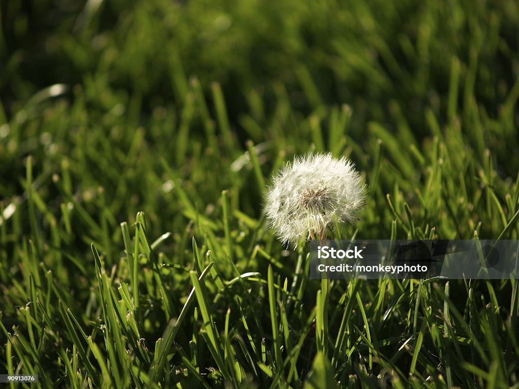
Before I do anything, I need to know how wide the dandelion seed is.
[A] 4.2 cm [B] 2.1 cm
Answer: [A] 4.2 cm
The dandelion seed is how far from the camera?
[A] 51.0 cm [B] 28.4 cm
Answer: [B] 28.4 cm
